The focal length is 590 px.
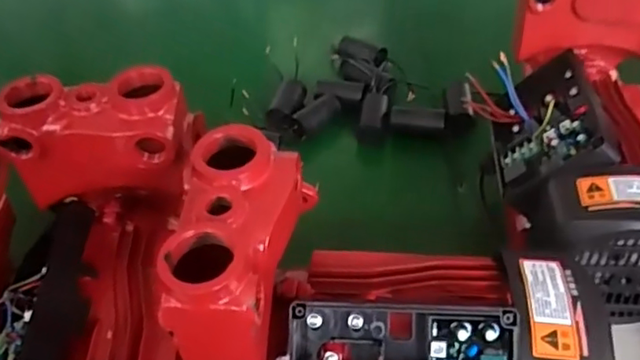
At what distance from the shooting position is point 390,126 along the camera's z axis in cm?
62.2

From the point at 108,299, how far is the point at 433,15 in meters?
1.286

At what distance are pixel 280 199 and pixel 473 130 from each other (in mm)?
350

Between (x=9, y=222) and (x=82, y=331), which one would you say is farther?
(x=9, y=222)

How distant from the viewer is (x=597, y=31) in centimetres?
48.6

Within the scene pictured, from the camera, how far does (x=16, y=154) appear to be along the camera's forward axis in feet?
1.233

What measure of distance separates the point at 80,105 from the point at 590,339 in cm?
33.4

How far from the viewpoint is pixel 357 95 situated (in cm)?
64.7

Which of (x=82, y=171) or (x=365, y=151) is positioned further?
(x=365, y=151)

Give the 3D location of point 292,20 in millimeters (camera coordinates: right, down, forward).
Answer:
(-133, -779, 2882)

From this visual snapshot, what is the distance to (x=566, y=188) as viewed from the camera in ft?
1.351

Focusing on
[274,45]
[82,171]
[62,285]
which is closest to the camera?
[62,285]

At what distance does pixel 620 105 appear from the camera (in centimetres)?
46.5

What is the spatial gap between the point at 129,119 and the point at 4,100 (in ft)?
0.249

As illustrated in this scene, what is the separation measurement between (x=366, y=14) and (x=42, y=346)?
104.45 inches

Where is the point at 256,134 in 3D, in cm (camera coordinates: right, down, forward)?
(-3.5, -2.5, 32.8)

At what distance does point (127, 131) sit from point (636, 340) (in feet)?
1.299

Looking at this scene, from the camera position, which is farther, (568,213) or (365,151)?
(365,151)

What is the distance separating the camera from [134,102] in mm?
377

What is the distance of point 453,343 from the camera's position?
1.056ft

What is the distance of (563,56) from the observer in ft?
1.589

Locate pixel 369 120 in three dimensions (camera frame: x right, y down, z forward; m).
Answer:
(0.052, -0.062, 0.613)

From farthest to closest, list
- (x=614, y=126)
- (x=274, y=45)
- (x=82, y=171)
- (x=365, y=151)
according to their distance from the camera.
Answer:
1. (x=274, y=45)
2. (x=365, y=151)
3. (x=614, y=126)
4. (x=82, y=171)
